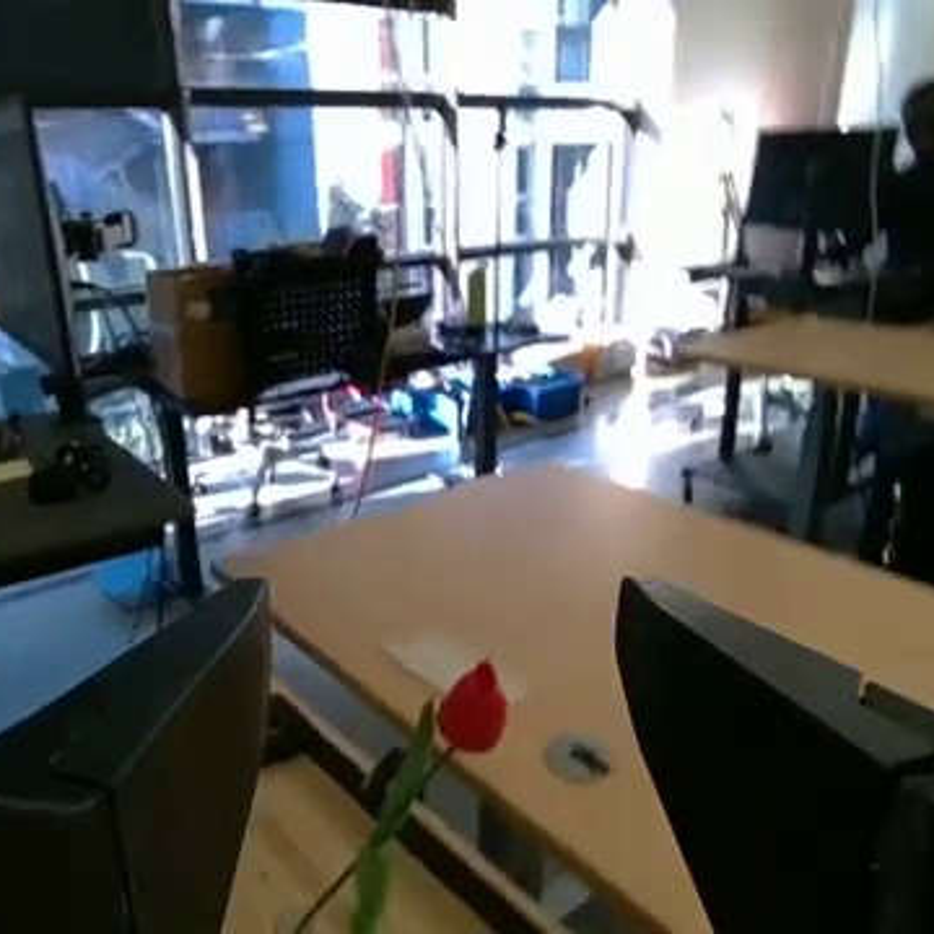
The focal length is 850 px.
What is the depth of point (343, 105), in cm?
437.9
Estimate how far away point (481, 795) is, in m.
0.835
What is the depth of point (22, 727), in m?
0.068
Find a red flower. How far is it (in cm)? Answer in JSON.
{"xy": [470, 709], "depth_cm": 44.8}
